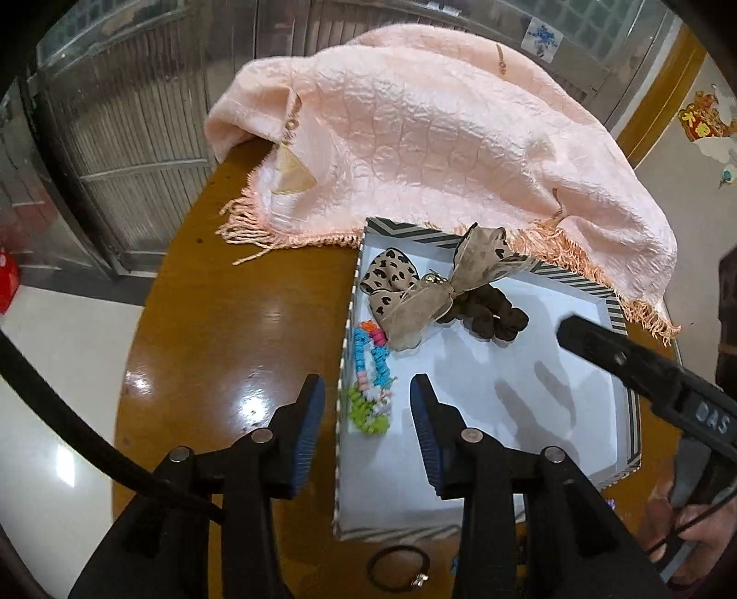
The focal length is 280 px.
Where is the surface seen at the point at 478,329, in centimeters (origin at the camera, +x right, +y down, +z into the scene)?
(8.9, 1.6, 21.9)

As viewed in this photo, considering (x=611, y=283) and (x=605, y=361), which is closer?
(x=605, y=361)

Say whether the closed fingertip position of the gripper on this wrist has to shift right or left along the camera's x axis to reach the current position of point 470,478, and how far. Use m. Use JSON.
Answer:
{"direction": "right", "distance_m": 0.029}

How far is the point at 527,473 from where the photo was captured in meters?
0.064

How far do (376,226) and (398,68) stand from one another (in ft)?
0.588

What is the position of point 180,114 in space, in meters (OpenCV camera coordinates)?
(-0.446, -0.463, 0.436)

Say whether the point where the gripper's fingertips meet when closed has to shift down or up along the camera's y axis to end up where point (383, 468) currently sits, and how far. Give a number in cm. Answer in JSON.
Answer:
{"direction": "down", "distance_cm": 7.3}

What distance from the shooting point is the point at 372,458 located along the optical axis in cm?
17.1

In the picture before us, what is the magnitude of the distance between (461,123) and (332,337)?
0.230 meters

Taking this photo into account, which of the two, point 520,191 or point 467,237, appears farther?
point 520,191

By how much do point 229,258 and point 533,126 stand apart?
0.385 metres

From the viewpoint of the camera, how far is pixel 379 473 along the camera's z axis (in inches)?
6.61

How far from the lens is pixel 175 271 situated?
206mm

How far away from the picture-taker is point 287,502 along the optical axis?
15.1 centimetres

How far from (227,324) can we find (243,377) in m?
0.044

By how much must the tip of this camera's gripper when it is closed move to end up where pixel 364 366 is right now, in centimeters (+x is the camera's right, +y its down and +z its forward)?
(-0.3, 0.1, 4.7)

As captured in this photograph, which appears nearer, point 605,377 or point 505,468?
point 505,468

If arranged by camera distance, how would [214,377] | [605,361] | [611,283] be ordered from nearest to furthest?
[605,361] < [214,377] < [611,283]

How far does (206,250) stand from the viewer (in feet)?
0.725

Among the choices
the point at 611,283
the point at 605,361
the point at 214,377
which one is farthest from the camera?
the point at 611,283

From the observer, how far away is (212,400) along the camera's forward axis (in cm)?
17.1

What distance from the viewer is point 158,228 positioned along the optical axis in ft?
2.596

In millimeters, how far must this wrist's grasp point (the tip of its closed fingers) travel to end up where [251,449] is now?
70

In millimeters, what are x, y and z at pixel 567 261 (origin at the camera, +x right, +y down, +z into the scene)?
(266, -65, 308)

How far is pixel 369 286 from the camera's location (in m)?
0.222

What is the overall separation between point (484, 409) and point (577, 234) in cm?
29.9

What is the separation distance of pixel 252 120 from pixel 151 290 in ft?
0.584
